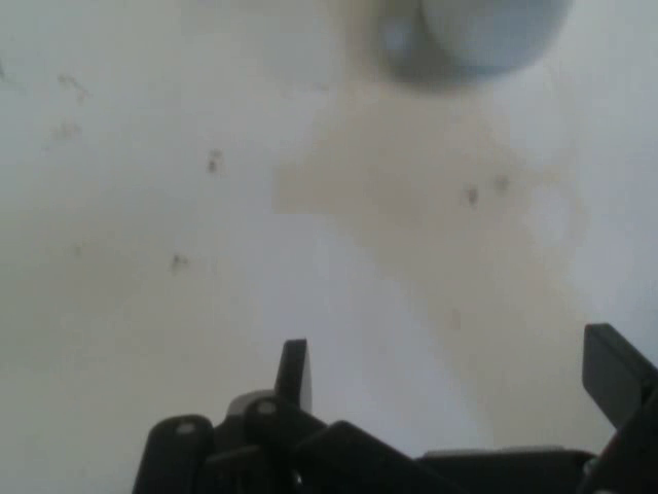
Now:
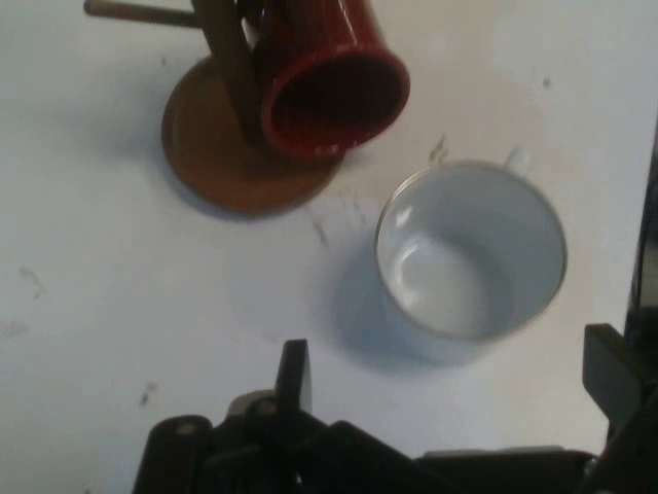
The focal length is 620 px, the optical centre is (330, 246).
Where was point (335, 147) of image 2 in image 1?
out of view
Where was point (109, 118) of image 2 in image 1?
out of view
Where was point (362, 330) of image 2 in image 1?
[413, 57]
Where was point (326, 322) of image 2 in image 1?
[375, 57]
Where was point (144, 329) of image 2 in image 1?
[194, 101]
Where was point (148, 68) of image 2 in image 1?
out of view
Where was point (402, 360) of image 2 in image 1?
[459, 75]
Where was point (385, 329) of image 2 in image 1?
[436, 50]
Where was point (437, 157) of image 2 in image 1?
out of view
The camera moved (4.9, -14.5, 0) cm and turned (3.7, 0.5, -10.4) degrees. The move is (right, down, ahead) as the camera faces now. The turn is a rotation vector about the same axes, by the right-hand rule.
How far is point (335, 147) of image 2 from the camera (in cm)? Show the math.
In image 1: out of view, so can't triangulate
Estimated depth ≈ 42.8 cm
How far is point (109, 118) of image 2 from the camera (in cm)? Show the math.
In image 1: out of view, so can't triangulate
Estimated depth ≈ 49.0 cm
